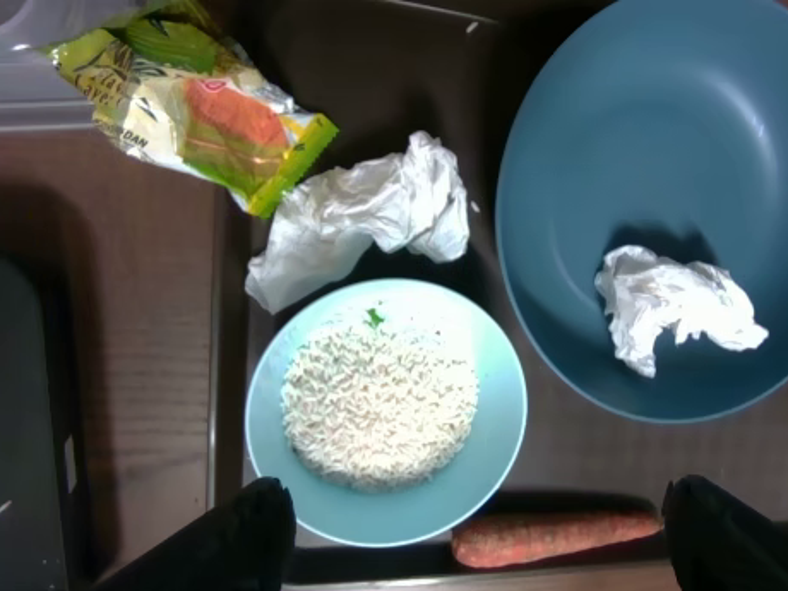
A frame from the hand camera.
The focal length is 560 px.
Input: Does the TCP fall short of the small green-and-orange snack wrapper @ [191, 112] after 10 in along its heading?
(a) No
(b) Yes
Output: (a) No
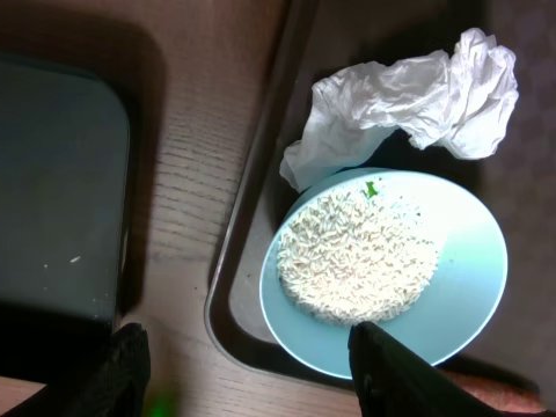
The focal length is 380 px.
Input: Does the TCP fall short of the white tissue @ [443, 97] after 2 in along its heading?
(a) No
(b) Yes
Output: (b) Yes
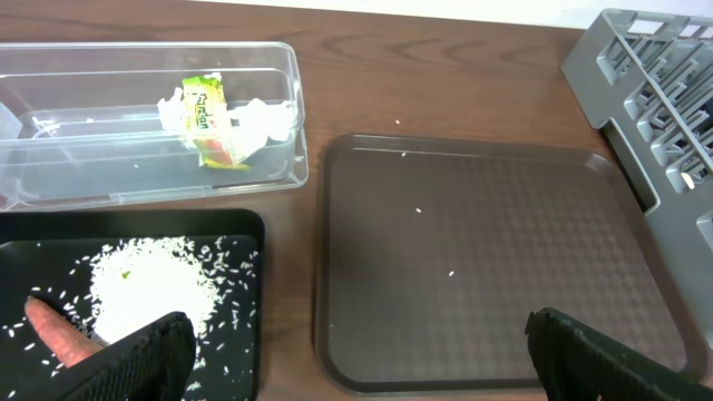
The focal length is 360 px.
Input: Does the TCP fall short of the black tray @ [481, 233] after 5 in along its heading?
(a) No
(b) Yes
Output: (b) Yes
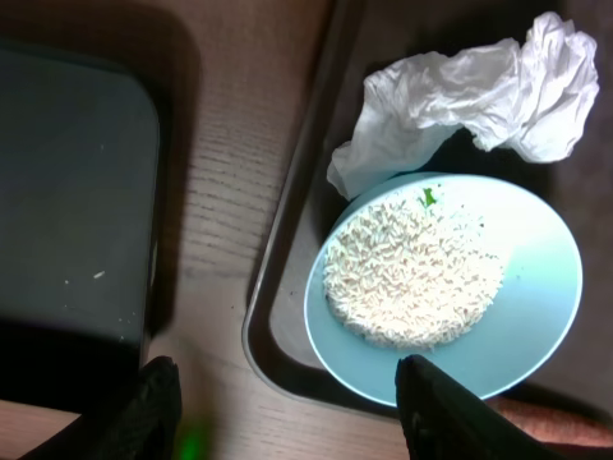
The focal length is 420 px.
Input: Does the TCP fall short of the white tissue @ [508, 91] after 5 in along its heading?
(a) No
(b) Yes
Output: (a) No
